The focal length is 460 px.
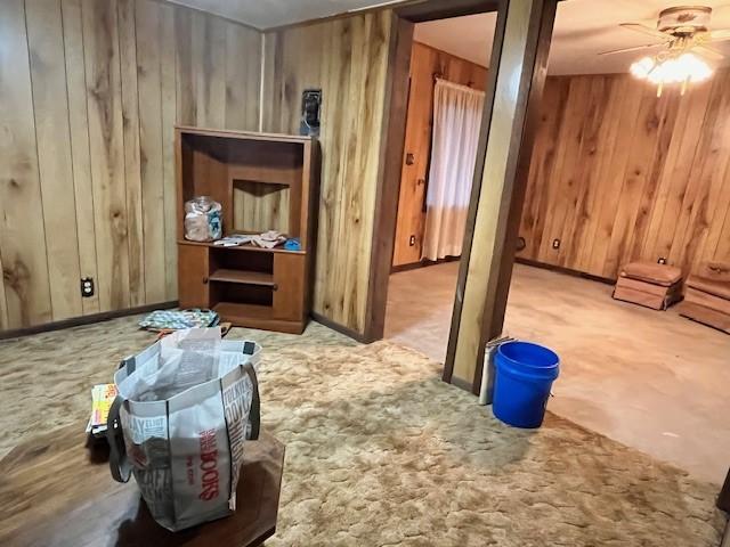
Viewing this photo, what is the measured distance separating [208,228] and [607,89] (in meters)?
4.60

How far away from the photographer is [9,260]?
262 cm

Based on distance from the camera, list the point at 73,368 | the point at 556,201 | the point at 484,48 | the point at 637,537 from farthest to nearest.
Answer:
the point at 556,201 → the point at 484,48 → the point at 73,368 → the point at 637,537

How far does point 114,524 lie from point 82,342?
2199 mm

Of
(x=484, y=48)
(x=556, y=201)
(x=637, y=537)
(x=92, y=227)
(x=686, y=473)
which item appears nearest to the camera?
(x=637, y=537)

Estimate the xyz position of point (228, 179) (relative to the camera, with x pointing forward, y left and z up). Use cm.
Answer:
(340, 102, 70)

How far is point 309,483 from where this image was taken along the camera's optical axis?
1743mm

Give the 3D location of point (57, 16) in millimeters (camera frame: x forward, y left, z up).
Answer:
(2508, 1691, 1415)

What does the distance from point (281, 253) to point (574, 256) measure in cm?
400

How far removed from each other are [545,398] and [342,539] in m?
1.20

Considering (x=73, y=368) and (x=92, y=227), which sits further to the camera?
(x=92, y=227)

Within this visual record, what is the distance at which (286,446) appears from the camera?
1932mm

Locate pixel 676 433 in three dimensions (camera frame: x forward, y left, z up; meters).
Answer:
(2.34, -1.60, -0.82)

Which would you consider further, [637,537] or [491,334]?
[491,334]

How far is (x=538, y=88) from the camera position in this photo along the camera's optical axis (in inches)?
85.5

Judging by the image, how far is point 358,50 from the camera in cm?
285

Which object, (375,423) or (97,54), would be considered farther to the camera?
(97,54)

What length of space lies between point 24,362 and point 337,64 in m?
2.54

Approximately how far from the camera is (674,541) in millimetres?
1615

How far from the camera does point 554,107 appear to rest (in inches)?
218

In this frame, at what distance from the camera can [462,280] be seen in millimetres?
2514

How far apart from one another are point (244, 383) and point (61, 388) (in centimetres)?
185

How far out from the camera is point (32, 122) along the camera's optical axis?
2.54 m
